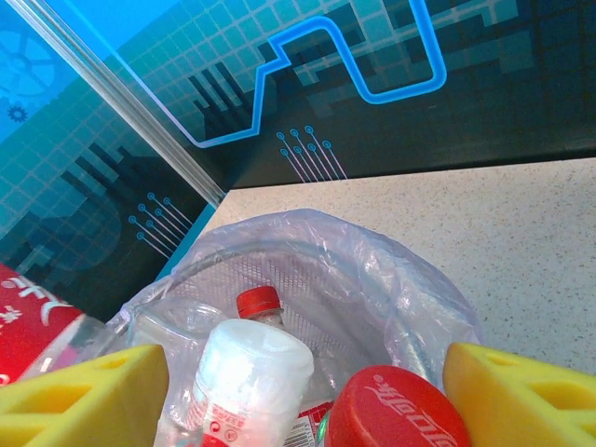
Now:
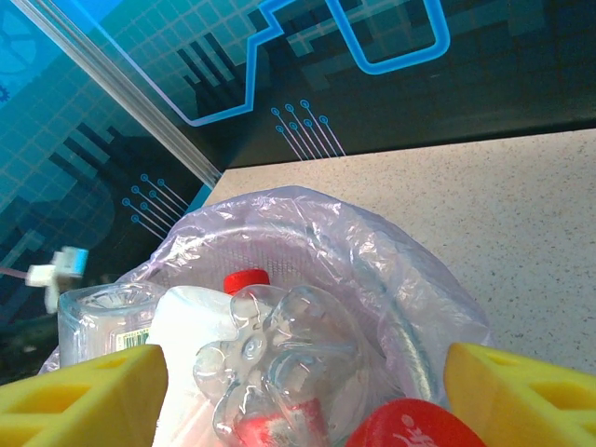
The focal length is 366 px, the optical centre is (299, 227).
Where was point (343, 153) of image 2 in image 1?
[344, 176]
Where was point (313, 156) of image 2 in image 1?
[315, 179]
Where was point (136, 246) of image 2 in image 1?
[141, 262]
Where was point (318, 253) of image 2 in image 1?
[330, 269]
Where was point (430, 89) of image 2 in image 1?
[428, 119]
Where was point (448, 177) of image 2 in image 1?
[445, 201]
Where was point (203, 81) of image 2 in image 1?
[212, 106]
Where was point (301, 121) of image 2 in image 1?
[305, 145]
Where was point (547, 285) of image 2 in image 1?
[539, 306]
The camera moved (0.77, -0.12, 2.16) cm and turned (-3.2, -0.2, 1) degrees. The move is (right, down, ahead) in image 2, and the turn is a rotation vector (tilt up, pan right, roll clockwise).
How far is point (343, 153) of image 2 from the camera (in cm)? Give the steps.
In image 1: (344, 176)
Lens distortion: small
Corrected for the turn = (344, 176) rotated by (3.2, 0.2, -1) degrees = (345, 154)
Parallax in x = 345 - 343 = 2 px, too small to triangulate
Depth ≈ 69.4 cm
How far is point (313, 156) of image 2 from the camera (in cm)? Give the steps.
In image 1: (315, 179)
Lens distortion: small
Corrected for the turn = (315, 179) rotated by (3.2, 0.2, -1) degrees = (315, 158)
Parallax in x = 315 - 313 = 2 px, too small to triangulate
Depth ≈ 74.3 cm
